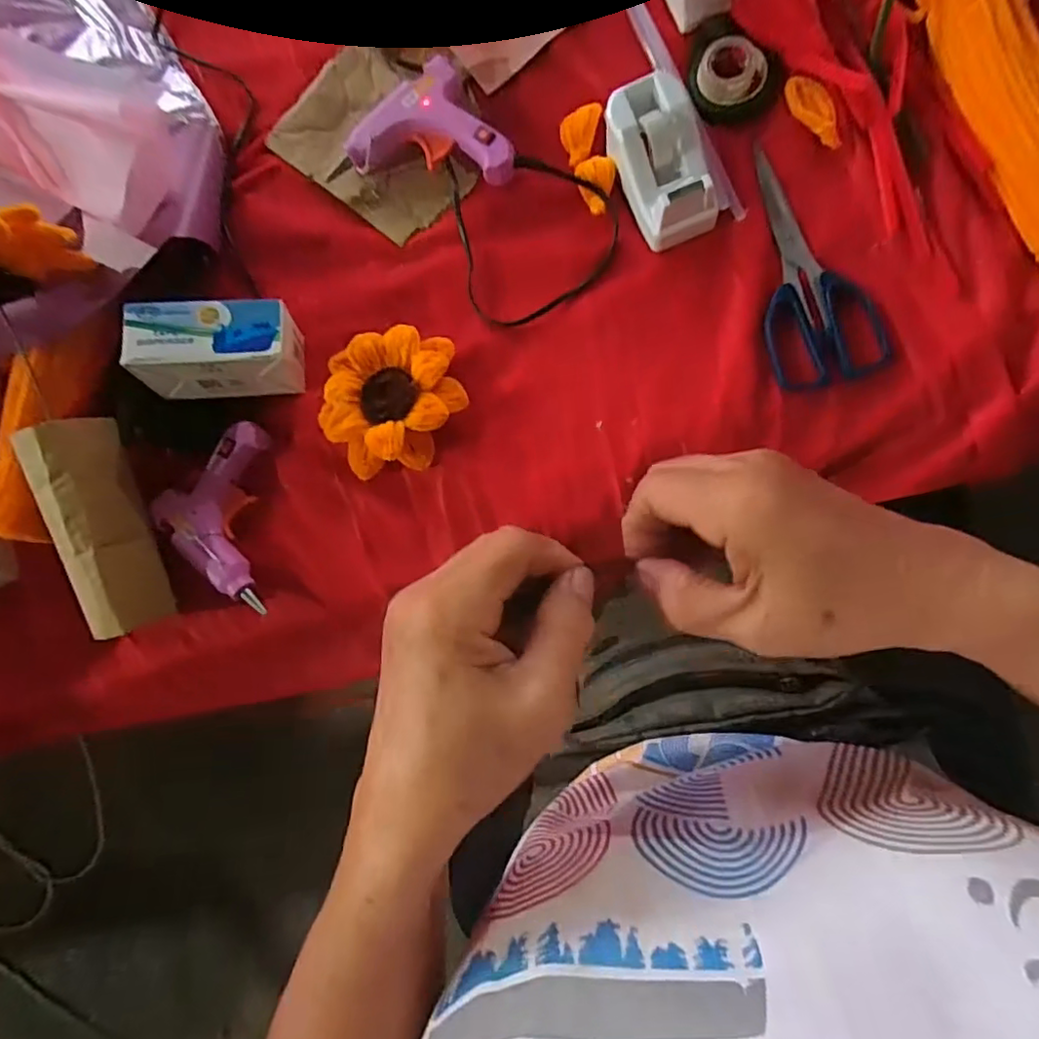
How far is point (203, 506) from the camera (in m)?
0.430
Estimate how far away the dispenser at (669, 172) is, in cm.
40.5
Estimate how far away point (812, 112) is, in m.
0.401
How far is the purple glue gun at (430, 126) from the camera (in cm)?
44.0
